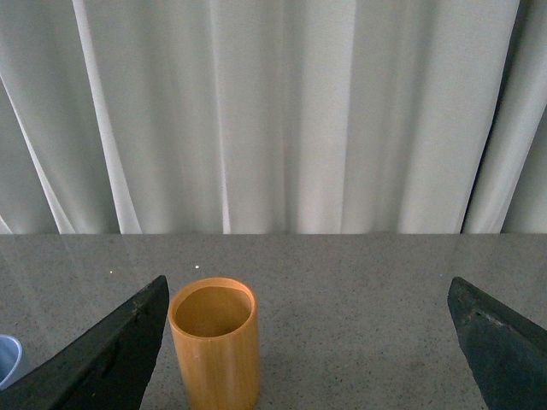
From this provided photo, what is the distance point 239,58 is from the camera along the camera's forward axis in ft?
1.629

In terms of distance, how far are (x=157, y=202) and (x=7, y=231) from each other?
1.045 feet

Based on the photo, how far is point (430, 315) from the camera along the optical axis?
466 mm

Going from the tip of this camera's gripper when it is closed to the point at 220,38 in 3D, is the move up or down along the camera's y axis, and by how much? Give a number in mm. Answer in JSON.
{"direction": "up", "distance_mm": 264}

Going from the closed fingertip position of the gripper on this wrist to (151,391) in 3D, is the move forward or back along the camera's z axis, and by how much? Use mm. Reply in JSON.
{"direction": "forward", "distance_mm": 277}

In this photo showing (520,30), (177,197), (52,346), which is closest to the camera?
(52,346)

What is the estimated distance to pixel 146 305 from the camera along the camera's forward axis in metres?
0.086

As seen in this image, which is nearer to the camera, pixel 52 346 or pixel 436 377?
pixel 436 377

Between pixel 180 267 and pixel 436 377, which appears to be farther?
pixel 180 267

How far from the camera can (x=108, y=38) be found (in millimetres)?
477

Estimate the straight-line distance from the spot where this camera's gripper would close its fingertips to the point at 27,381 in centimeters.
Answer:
6.6

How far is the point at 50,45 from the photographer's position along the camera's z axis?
0.516 metres

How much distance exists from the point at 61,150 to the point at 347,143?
0.486 m

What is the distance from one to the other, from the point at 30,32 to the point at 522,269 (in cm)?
84.6

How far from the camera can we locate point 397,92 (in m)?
0.532

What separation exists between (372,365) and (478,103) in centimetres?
42.1

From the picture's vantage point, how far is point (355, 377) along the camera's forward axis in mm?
387

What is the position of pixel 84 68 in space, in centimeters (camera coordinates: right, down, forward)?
(-30.2, -22.4, 53.6)

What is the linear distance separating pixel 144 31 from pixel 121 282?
38.3 centimetres

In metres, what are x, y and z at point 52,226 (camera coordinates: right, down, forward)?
(-0.443, 0.035, 0.675)

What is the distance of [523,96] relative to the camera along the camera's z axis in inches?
20.19

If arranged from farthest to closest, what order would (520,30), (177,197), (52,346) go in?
1. (177,197)
2. (520,30)
3. (52,346)

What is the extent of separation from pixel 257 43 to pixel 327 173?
23.3 centimetres

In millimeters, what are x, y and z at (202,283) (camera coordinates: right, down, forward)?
(-73, 75, 344)

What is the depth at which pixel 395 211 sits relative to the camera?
0.645 metres

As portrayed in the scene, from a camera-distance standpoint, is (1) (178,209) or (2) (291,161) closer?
(2) (291,161)

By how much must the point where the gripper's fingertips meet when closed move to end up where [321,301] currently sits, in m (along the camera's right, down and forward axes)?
(0.061, 0.111, 0.391)
